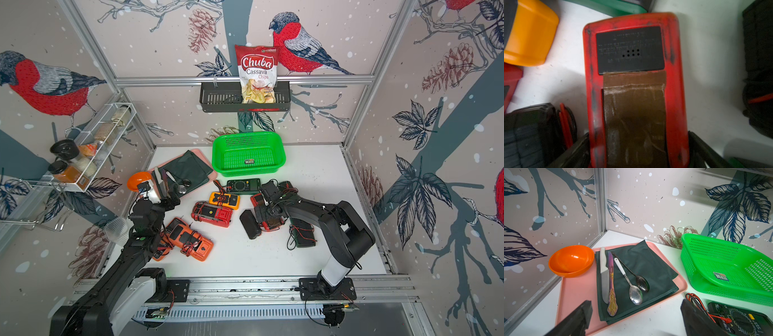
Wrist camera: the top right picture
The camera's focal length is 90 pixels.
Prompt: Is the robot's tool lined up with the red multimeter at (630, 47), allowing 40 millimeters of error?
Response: no

